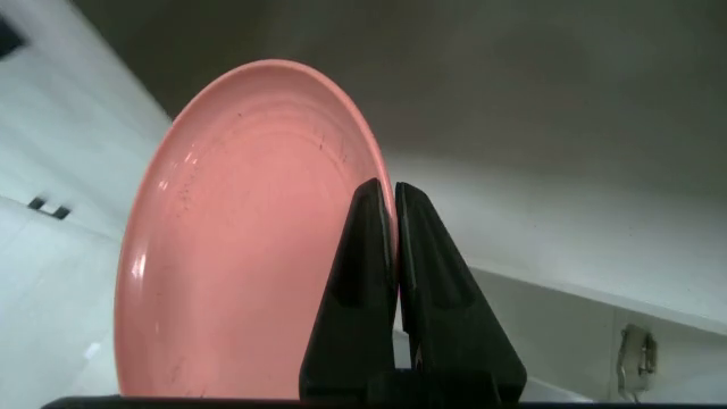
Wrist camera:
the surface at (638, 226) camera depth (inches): 10
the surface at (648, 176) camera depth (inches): 11
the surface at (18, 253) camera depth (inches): 39
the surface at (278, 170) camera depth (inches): 6
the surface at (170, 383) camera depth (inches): 7
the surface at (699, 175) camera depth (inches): 11
